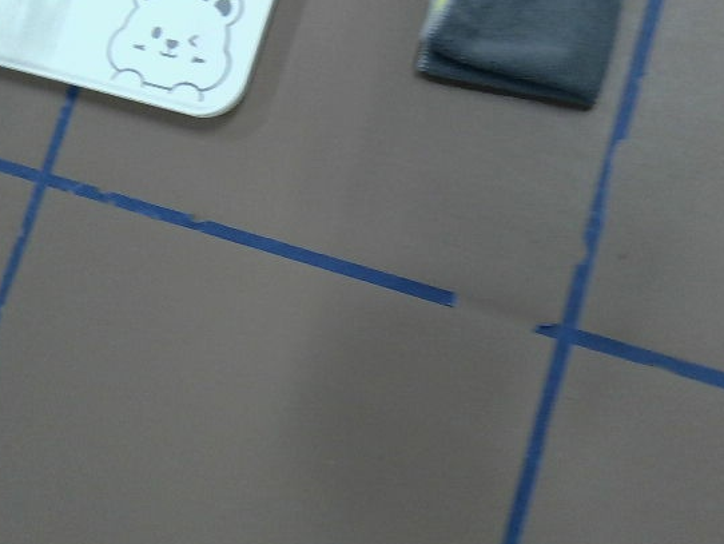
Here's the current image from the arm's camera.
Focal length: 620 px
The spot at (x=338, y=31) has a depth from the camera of 0.45 metres.
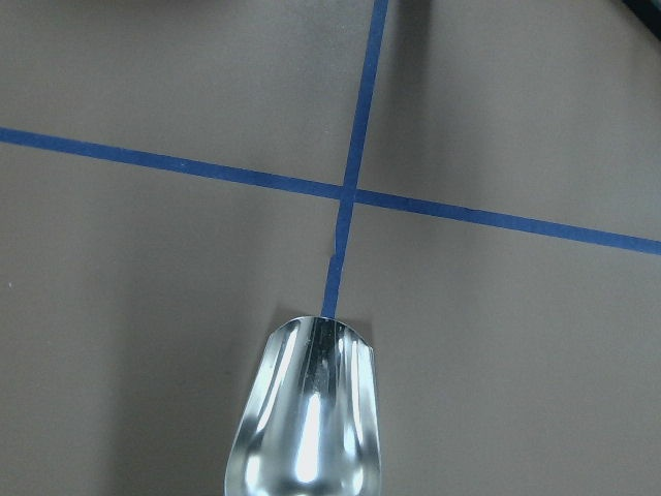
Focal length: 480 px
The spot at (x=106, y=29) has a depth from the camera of 0.34 metres.
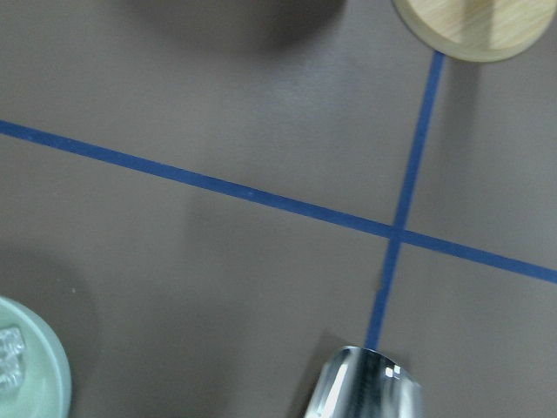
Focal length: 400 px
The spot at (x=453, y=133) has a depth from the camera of 0.33 metres.
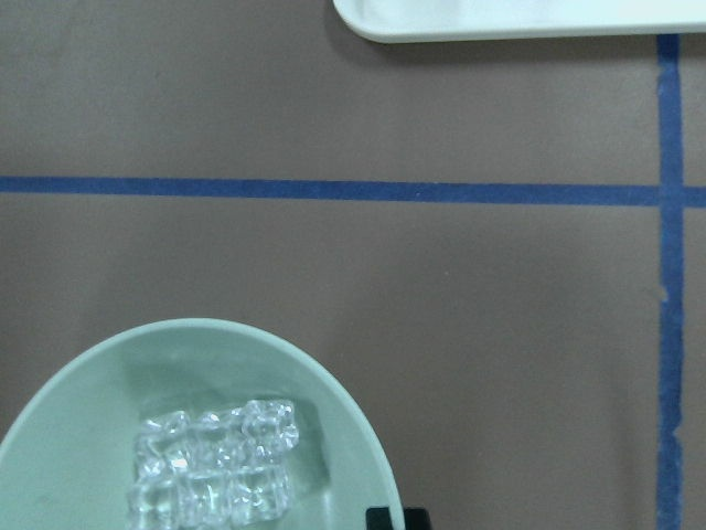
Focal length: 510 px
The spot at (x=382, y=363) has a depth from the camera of 0.24 metres.
